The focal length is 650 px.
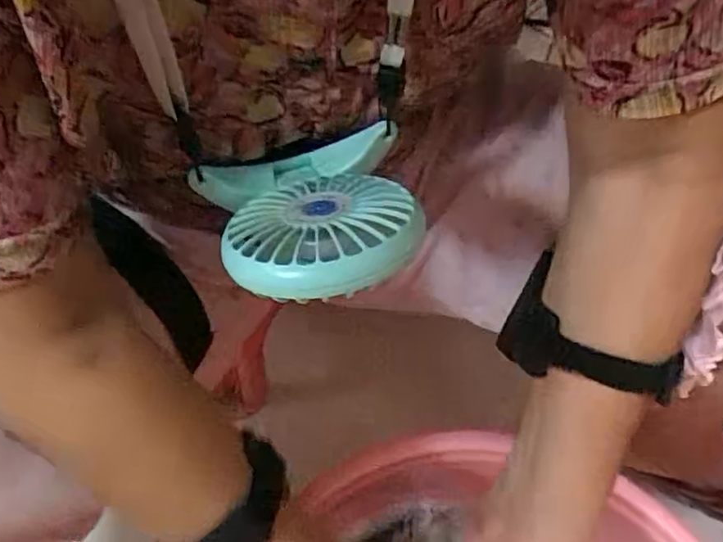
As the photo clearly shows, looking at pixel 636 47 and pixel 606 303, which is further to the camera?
pixel 606 303

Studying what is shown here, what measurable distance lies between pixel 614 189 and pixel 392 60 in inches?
5.02

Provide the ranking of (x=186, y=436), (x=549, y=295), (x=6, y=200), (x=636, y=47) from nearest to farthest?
1. (x=6, y=200)
2. (x=636, y=47)
3. (x=186, y=436)
4. (x=549, y=295)

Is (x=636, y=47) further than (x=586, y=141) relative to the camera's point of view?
No

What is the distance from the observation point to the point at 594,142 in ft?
1.058

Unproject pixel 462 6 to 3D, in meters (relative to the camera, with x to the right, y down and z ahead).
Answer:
(0.040, -0.105, 0.261)

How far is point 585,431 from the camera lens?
320 millimetres

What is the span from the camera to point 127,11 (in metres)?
0.212

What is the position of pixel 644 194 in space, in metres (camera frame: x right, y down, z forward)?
(0.130, -0.035, 0.306)

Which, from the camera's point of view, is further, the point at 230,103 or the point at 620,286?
the point at 620,286

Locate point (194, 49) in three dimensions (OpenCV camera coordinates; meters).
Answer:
(-0.063, -0.083, 0.241)

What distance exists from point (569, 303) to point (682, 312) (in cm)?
5.0

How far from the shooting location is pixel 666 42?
0.252 meters

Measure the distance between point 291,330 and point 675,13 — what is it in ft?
1.853

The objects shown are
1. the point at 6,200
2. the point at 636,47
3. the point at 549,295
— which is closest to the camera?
the point at 6,200

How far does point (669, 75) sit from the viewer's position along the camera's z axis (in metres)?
0.263

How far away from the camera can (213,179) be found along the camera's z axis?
285mm

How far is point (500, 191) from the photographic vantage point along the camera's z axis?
0.416 metres

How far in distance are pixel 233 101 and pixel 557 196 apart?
20.5 cm

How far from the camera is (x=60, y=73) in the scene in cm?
20.0

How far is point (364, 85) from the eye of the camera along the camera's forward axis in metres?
0.292

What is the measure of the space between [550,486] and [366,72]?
0.216 meters

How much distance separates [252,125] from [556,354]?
0.187 meters
